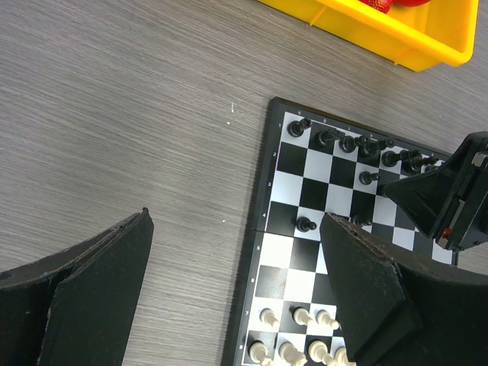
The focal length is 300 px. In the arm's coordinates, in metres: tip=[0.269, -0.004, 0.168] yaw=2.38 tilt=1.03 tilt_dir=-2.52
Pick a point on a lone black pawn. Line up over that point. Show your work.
Lone black pawn: pixel (305, 224)
Going straight down, the gripper lands at: (193, 221)
Gap right in the image: about 0.110 m
Gap up in the image: about -0.003 m
Image right, in the arm's axes = (cos(yaw), sin(yaw)) = (cos(2.38), sin(2.38)) = (-0.724, 0.690)
Image up, in the arm's axes = (-sin(yaw), cos(yaw)) = (-0.690, -0.724)
Move = gap right * image right + gap up * image up = 0.110 * (-0.724, 0.690) + (-0.003) * (-0.690, -0.724) = (-0.078, 0.078) m
Target = tip + move = (0.269, -0.004) + (-0.078, 0.078) = (0.191, 0.074) m
Length of the move = sqrt((-0.078)^2 + 0.078^2) = 0.110 m
Lined up before moving (within 0.02 m)? 0.110 >= 0.02, so no
